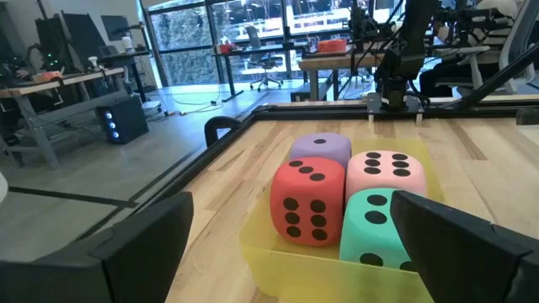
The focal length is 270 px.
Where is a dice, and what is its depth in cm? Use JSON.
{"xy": [307, 184], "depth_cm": 28.5}
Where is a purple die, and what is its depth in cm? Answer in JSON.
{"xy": [328, 146], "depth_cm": 36.7}
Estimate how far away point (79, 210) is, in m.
2.08
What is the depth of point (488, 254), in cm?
6.6
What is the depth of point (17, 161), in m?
3.15
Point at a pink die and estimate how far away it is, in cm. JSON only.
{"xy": [381, 168], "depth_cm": 29.6}
